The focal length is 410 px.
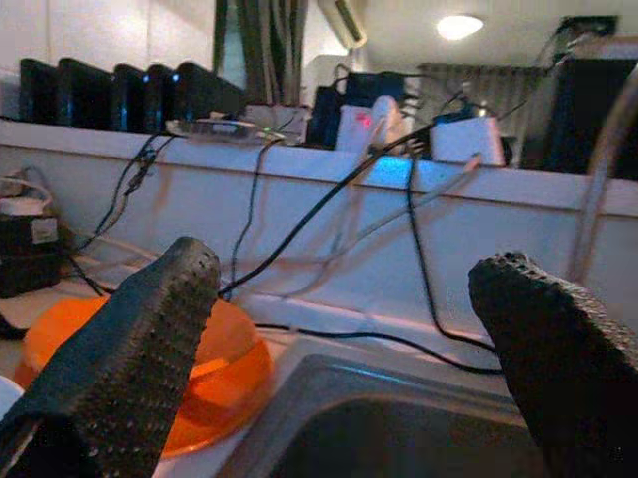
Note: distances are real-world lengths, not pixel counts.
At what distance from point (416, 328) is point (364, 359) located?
72mm

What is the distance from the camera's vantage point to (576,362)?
2.66 inches

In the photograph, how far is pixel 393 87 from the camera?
1.605ft

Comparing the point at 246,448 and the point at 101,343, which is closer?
the point at 101,343

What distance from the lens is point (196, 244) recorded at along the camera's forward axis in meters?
0.10

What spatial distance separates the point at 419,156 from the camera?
439mm

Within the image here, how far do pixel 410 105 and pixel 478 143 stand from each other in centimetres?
12.6

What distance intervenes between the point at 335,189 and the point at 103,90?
480 mm

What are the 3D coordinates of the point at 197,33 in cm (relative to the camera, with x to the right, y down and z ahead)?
(-34.7, -58.4, 113.4)

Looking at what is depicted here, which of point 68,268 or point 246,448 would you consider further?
point 68,268

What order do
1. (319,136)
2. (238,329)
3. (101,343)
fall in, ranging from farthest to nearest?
(319,136)
(238,329)
(101,343)

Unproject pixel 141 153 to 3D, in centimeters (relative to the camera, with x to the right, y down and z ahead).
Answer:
(-23.9, -11.4, 53.7)

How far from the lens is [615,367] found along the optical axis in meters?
0.06

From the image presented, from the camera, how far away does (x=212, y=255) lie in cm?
9.9

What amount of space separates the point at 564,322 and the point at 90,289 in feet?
2.03

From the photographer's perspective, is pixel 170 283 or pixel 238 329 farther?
pixel 238 329

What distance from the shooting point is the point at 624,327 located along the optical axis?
2.61 inches

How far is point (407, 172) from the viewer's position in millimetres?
437

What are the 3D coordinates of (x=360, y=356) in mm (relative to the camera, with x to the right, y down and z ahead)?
(47, 135, 462)

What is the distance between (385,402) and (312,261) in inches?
7.16

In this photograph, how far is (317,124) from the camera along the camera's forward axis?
537mm

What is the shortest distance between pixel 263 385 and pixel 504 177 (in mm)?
316

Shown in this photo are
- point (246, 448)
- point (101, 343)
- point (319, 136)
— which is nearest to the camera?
point (101, 343)
